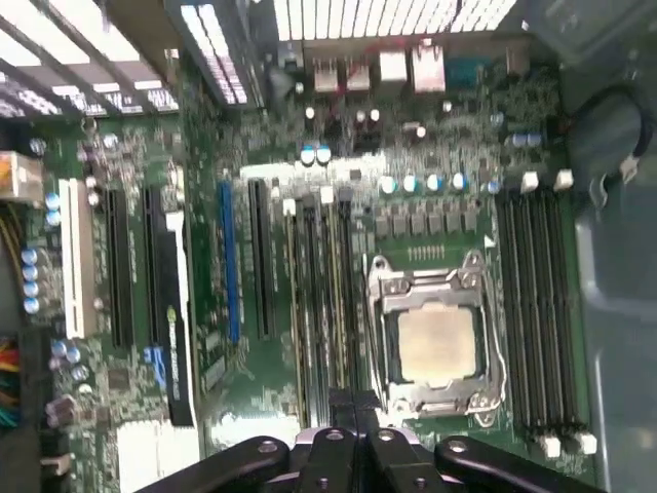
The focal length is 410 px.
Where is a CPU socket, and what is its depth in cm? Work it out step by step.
Position in the image: (436, 362)
Edges: (431, 270), (439, 415)
Apparent size = sqrt((439 - 431)^2 + (415 - 270)^2) = 145 px
True size ≈ 8.3 cm
Distance = focal length * true size / apparent size = 410 * 8.3 / 145 = 23.5 cm
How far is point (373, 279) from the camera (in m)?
0.23
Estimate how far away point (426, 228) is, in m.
0.24
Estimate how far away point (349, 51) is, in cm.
21.5
